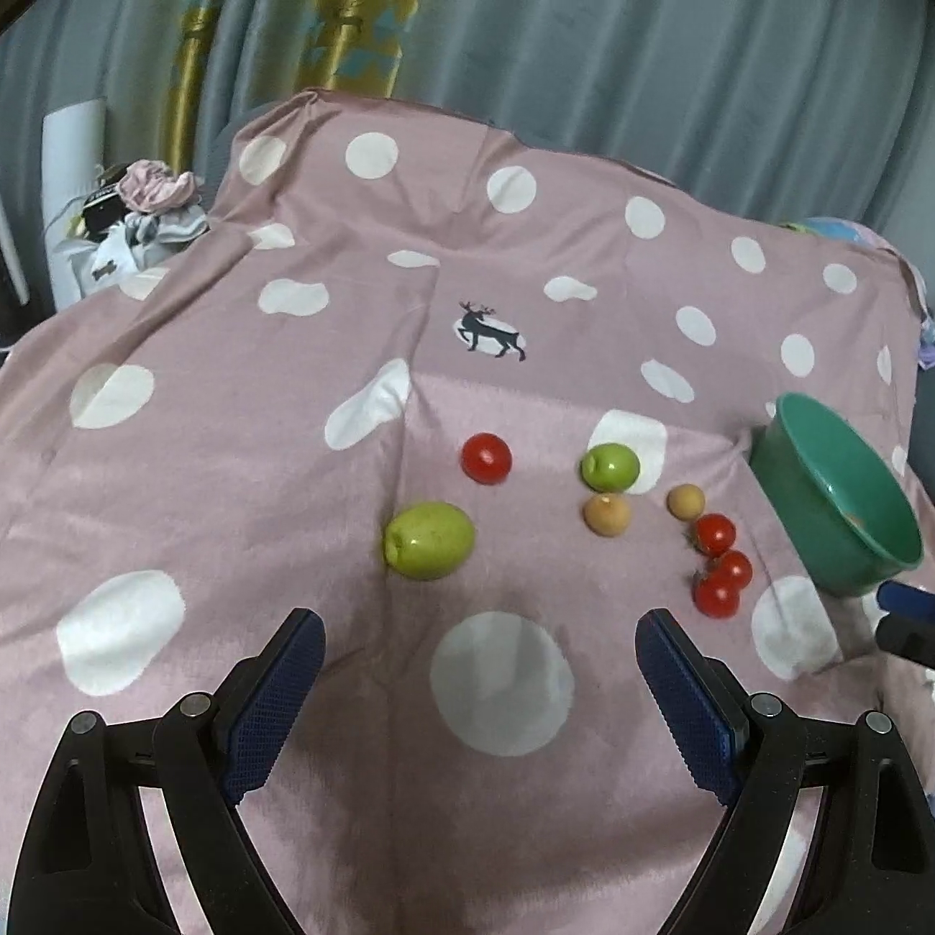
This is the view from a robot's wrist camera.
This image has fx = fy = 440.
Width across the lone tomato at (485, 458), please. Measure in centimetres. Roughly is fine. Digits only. 3
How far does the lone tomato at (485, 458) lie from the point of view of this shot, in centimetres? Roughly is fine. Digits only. 26
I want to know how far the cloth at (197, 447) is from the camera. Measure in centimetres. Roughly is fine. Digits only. 22
